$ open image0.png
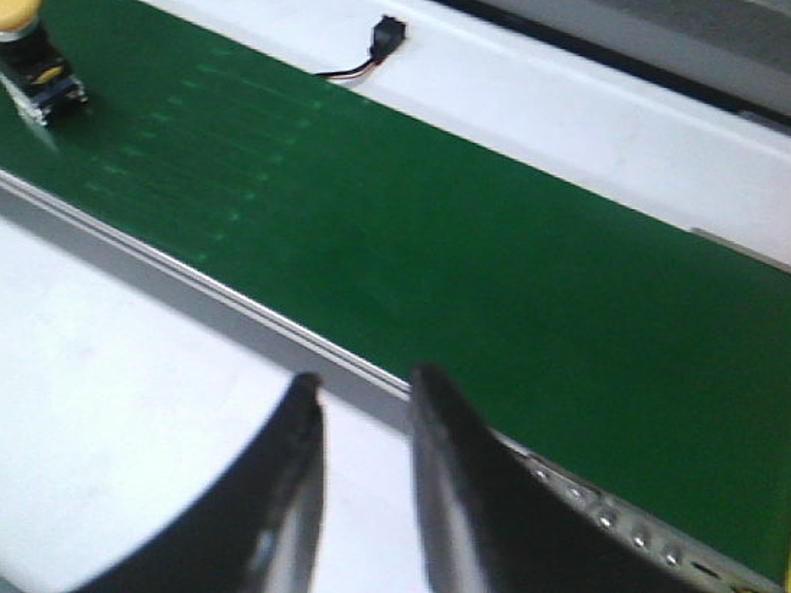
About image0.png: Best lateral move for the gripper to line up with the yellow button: left.
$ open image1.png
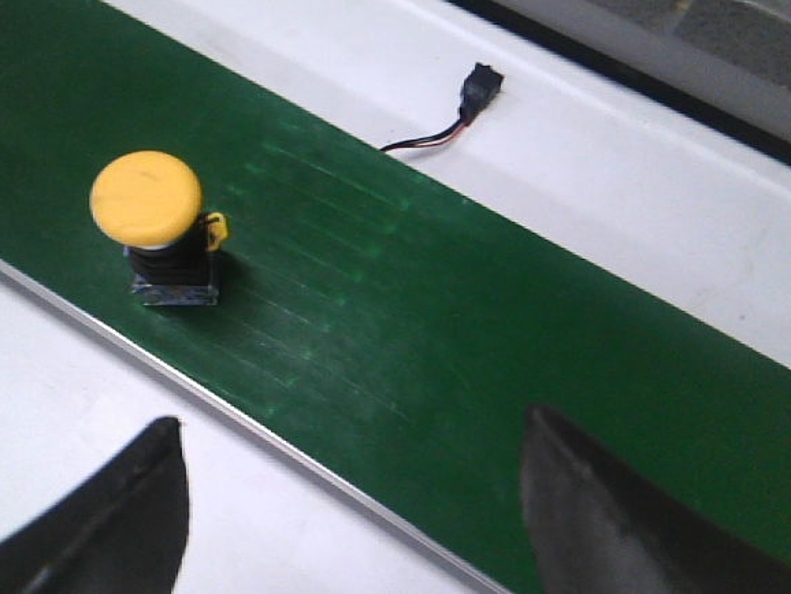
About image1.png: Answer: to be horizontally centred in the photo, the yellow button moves right.
